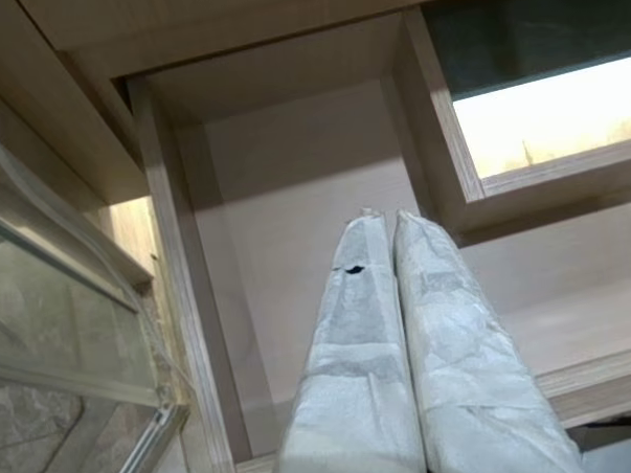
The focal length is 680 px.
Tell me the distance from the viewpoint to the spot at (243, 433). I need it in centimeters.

Around 61.3cm.

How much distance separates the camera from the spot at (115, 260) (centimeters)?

Around 78.9cm.

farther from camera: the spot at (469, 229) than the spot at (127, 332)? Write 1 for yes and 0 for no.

0

